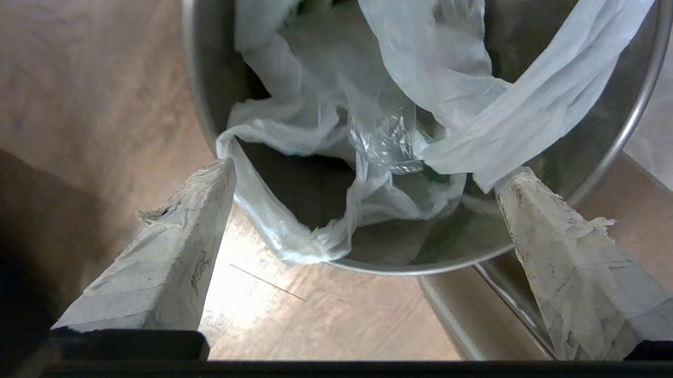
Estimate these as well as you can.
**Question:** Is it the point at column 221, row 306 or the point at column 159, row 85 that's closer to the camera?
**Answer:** The point at column 159, row 85.

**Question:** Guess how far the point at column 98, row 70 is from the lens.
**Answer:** Approx. 39.6 centimetres.

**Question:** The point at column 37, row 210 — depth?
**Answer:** Approx. 44.1 centimetres.

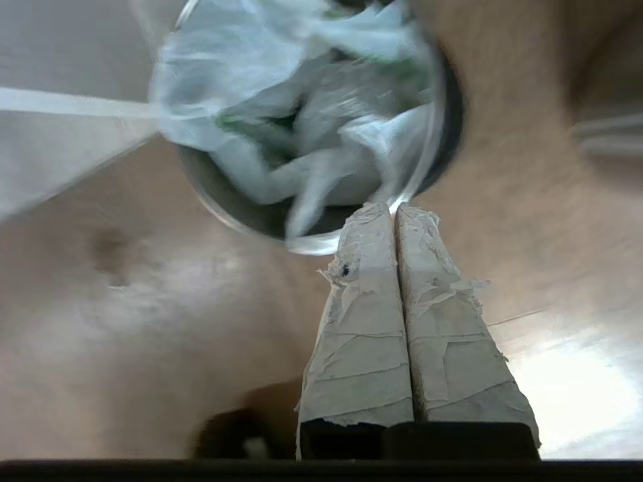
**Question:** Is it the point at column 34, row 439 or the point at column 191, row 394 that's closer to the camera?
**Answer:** The point at column 191, row 394.

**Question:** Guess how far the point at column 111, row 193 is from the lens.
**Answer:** Approx. 72.5 centimetres.

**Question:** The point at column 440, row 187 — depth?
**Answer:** Approx. 56.2 centimetres.

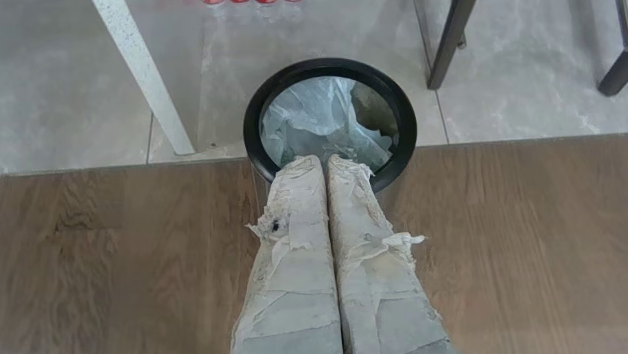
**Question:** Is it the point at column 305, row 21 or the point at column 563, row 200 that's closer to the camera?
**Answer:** The point at column 563, row 200.

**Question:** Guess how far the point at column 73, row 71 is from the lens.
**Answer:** Approx. 100.3 centimetres.

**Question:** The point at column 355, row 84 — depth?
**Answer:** Approx. 61.9 centimetres.

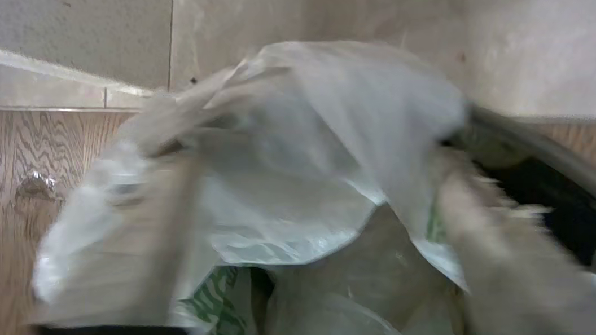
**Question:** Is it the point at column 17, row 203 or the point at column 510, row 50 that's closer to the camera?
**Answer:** The point at column 510, row 50.

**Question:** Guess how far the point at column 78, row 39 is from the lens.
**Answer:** Approx. 32.1 centimetres.

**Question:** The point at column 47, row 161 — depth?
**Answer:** Approx. 51.3 centimetres.

